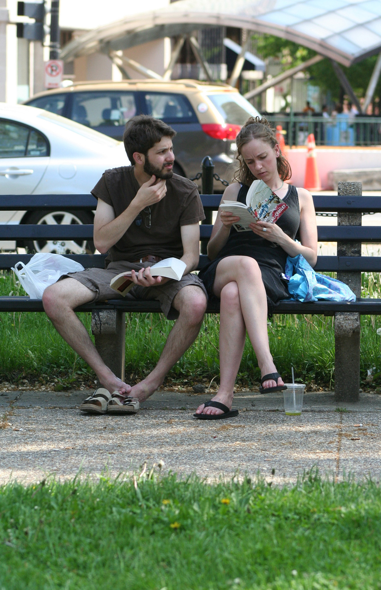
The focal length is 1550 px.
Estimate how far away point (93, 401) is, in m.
7.82
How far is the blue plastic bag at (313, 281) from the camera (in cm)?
828.1
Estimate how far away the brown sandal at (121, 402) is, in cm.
778.9
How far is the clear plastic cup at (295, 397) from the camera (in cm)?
780.9
